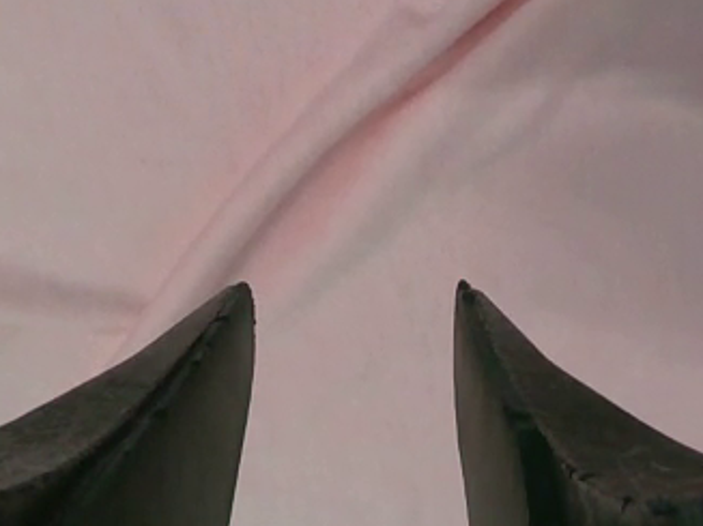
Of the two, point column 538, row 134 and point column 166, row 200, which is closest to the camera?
point column 538, row 134
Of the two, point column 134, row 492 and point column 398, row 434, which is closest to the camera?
point column 134, row 492
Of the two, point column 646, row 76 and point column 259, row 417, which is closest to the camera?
point column 646, row 76
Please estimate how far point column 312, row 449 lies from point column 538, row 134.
5.4 inches
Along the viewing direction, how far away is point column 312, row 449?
11.1 inches
